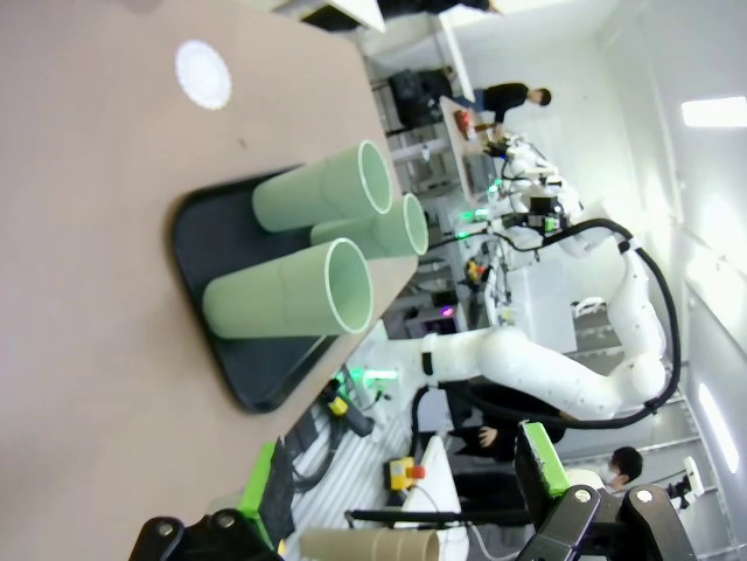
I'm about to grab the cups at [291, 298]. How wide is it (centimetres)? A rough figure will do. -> 8 centimetres.
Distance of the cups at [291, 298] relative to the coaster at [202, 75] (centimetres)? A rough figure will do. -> 32 centimetres.
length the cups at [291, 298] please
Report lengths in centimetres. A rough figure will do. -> 17 centimetres.
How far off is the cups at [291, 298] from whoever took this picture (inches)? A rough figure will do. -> 14 inches.
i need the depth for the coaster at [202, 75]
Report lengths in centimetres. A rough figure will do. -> 45 centimetres.
